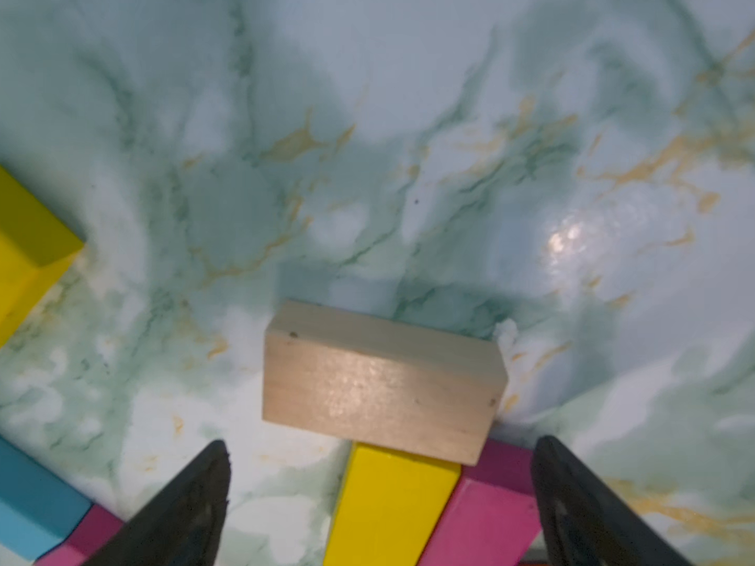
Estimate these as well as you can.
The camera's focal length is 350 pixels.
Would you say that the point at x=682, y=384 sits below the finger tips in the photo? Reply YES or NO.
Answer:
NO
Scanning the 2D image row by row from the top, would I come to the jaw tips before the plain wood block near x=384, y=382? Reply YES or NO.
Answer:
NO
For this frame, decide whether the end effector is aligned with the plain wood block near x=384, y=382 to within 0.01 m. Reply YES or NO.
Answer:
NO
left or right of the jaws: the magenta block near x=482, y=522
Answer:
Right
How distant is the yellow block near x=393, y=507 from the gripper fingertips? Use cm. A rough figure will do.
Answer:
Approx. 2 cm
